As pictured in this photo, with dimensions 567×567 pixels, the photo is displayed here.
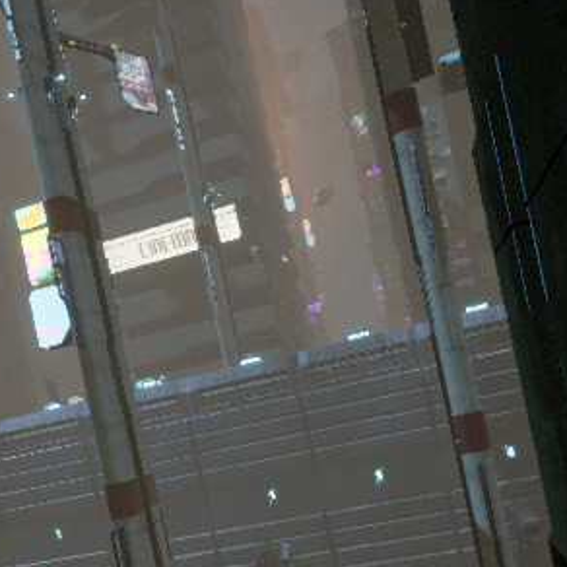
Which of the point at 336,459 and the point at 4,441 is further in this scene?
the point at 4,441

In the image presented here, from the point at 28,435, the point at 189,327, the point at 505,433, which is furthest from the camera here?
the point at 189,327

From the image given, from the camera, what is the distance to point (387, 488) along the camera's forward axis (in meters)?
28.9

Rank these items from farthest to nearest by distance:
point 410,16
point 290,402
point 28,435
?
point 28,435 > point 290,402 > point 410,16

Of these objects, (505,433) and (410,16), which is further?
(505,433)

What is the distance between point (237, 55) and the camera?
188 feet

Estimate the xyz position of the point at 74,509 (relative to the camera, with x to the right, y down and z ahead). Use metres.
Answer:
(-11.32, 12.28, 31.72)

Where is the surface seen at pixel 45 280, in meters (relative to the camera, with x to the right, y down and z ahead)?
(-7.72, 0.09, 20.55)

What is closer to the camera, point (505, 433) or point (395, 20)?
point (395, 20)

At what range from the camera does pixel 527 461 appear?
91.3ft

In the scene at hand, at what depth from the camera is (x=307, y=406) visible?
98.8ft

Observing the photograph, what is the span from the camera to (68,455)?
32290mm

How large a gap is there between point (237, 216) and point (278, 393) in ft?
54.9

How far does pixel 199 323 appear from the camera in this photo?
44.2 metres

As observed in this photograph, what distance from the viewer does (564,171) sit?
7.32ft

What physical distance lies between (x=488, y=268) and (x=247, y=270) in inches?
631

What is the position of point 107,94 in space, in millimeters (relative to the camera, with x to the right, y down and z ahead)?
(-12603, -12834, 48247)

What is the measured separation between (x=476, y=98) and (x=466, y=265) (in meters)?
38.0

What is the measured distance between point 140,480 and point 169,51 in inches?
1037

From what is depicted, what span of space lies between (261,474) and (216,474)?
2362 mm

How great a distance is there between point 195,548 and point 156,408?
765 cm

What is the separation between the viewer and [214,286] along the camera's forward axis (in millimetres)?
34933

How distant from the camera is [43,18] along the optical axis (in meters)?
22.2
